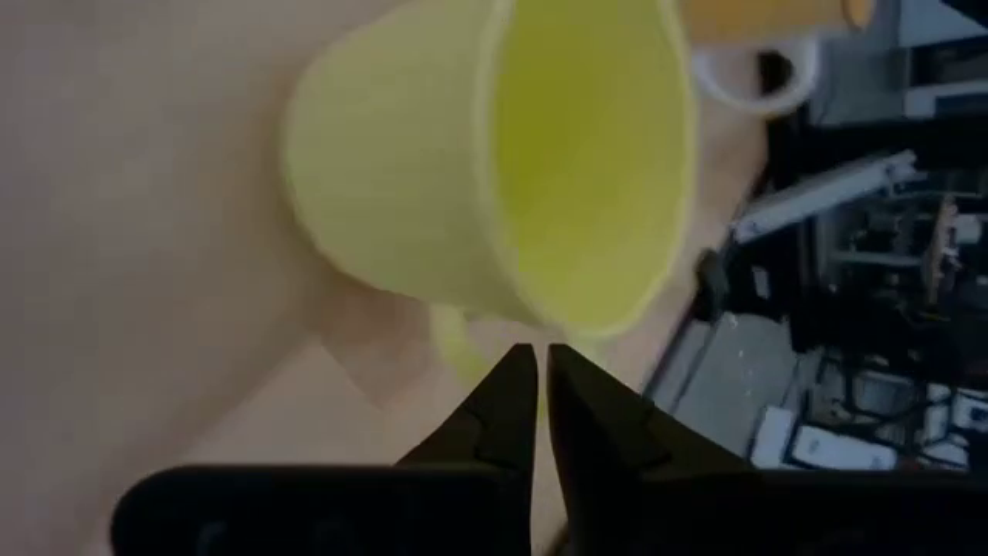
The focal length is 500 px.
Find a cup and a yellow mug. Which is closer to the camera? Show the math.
Cup: at (783, 25), depth: about 22.3 cm
Yellow mug: at (550, 179), depth: about 16.8 cm
Compare the depths: 16.8 < 22.3
Closer: yellow mug
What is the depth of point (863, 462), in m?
3.386
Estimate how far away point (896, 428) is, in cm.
341.1
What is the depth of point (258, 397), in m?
0.153
